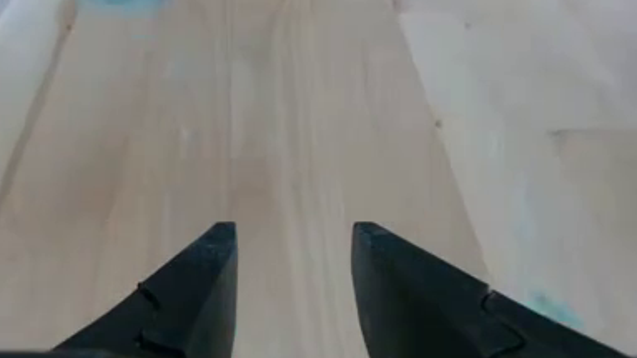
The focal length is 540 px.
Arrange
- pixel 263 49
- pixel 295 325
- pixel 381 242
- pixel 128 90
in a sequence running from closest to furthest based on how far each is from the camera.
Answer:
pixel 381 242, pixel 295 325, pixel 128 90, pixel 263 49

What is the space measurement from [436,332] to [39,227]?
0.180 meters

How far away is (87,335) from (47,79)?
241 millimetres

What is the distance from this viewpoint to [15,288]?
7.25 inches

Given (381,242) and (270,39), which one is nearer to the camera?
(381,242)

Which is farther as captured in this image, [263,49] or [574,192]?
[263,49]

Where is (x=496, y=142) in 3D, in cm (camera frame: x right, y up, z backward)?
(7.7, 1.6, -24.8)

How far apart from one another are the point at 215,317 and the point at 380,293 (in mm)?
30

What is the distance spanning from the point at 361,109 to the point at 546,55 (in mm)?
107

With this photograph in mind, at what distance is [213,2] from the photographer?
313mm

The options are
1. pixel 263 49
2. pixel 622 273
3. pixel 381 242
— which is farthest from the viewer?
pixel 263 49

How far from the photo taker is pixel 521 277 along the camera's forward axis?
20.4cm

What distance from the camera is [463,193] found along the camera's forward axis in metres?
0.227

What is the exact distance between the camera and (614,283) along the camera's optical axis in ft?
0.673

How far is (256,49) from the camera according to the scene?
0.285 metres

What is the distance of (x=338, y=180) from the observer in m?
0.228

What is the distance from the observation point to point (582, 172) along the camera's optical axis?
239 mm

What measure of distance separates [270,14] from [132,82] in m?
0.093

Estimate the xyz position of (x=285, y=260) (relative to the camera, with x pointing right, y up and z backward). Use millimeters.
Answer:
(-13, -30, -201)

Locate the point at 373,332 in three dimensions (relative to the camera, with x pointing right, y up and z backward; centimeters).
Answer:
(0.9, -2.6, -9.5)

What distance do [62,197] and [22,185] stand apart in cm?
2.0

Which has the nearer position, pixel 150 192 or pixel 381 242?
pixel 381 242

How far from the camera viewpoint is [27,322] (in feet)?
0.580
